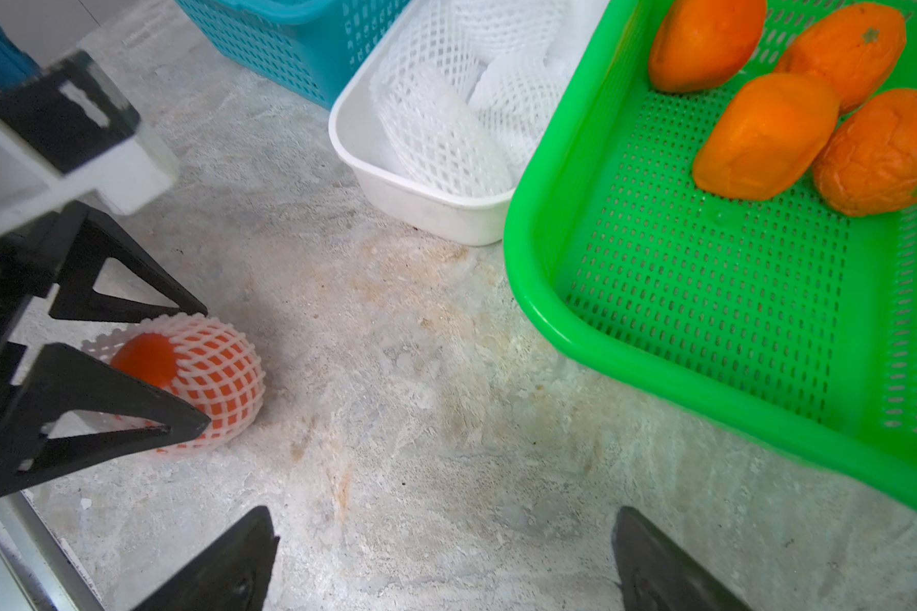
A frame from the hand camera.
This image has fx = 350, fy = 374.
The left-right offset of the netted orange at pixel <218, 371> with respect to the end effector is 13.6cm left.
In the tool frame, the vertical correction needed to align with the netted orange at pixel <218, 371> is 3.0cm down.
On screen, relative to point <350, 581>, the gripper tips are higher.
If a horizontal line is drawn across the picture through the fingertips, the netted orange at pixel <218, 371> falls above it.
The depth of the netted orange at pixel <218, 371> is 21.1cm.
